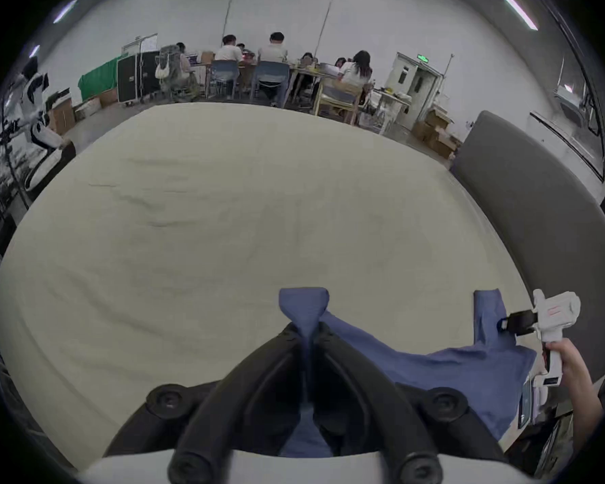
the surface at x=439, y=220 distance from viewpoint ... 19.2 in
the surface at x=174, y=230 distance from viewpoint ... 11.1 in
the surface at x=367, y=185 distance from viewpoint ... 19.9 in
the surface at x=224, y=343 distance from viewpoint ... 7.9 in
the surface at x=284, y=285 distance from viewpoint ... 10.6 in
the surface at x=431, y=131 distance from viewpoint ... 154.3 in
